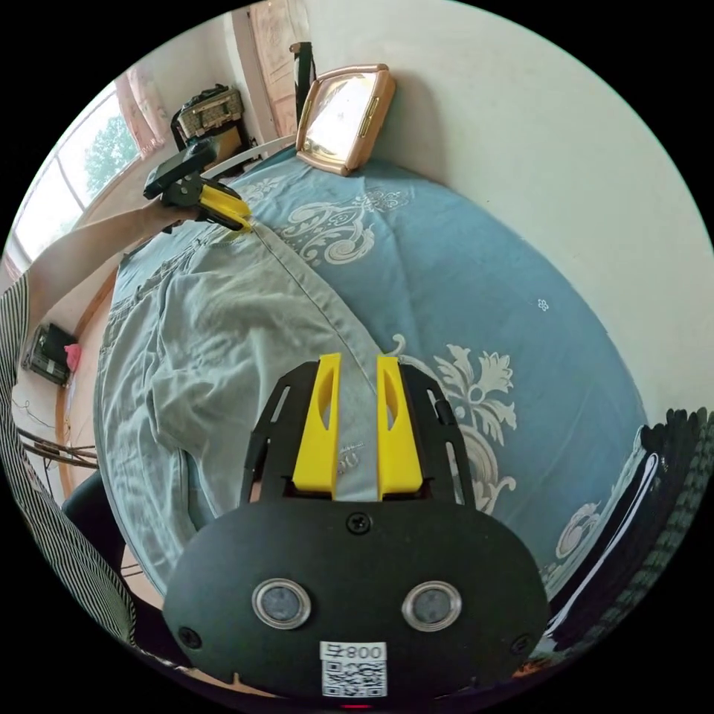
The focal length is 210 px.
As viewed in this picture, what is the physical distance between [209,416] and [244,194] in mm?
697

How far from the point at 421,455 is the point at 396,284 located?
280 mm

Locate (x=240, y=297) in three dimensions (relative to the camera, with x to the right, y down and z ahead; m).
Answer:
(-0.210, -0.116, 0.321)

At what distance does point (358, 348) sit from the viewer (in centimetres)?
27.3

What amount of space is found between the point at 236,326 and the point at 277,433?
297mm

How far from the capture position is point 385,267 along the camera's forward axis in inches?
12.38

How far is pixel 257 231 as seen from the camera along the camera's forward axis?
38.9 centimetres

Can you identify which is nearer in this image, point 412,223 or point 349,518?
point 349,518

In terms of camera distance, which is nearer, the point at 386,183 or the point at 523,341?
the point at 523,341

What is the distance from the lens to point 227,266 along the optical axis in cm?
35.7

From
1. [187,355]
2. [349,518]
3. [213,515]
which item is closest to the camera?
[349,518]

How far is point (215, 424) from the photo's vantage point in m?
0.240

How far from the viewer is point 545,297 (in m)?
0.274

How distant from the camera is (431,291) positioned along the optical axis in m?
0.292

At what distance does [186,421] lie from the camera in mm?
214

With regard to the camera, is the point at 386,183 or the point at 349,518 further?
the point at 386,183

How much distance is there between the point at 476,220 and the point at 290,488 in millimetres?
526

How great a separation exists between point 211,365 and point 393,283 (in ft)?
1.014

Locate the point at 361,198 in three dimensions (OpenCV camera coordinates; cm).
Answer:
(0.1, -38.0, 39.5)

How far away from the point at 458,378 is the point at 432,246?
9.39 inches

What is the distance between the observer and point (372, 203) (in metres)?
0.384

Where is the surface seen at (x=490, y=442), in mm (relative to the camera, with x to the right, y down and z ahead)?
(158, 95, 218)

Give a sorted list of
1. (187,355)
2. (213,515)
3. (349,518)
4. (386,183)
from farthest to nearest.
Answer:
(386,183) > (187,355) > (213,515) > (349,518)
